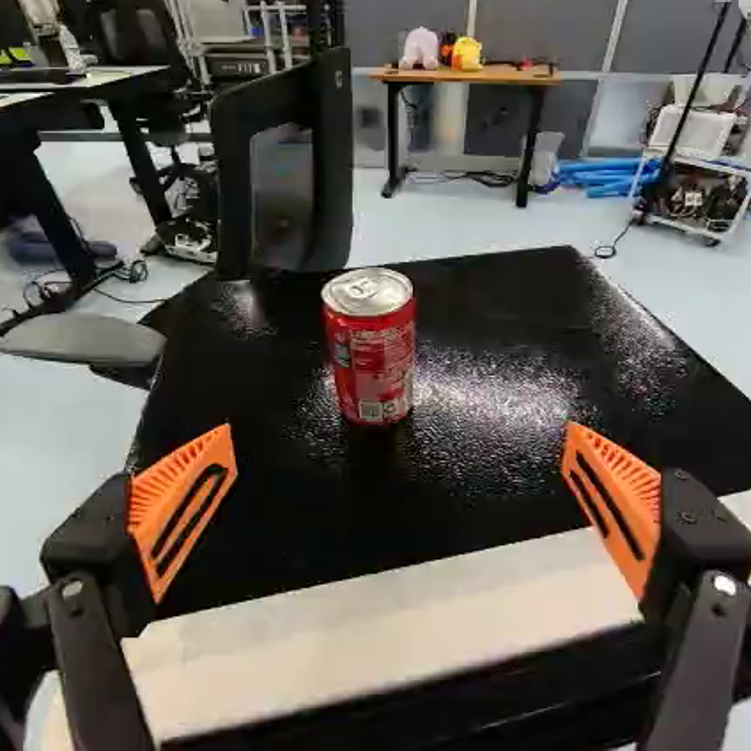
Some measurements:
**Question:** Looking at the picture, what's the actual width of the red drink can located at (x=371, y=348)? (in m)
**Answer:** 0.055

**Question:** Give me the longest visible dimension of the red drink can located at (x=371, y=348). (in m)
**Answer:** 0.108

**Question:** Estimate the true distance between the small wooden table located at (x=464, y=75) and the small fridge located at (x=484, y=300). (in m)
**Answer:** 2.288

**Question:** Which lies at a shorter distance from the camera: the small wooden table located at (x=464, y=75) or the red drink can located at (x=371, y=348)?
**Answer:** red drink can

